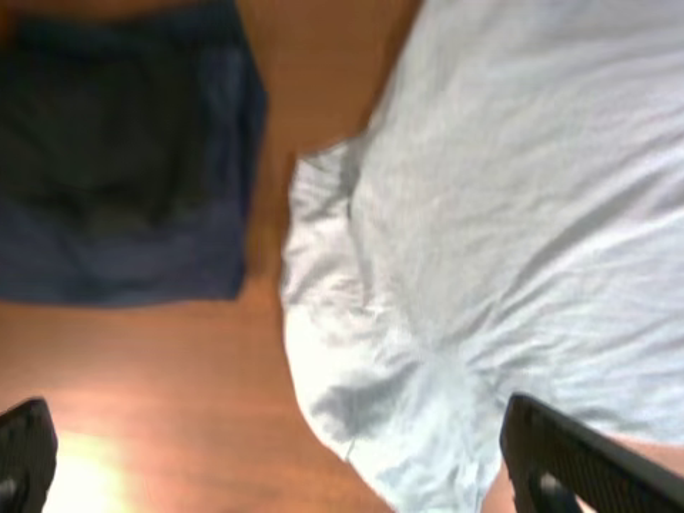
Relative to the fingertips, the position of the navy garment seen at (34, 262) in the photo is higher.
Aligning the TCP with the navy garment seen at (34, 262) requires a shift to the left.
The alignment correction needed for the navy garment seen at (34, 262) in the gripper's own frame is 0.223 m to the left and 0.114 m down.
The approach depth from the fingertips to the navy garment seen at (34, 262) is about 0.298 m.
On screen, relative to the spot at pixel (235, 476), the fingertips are higher.
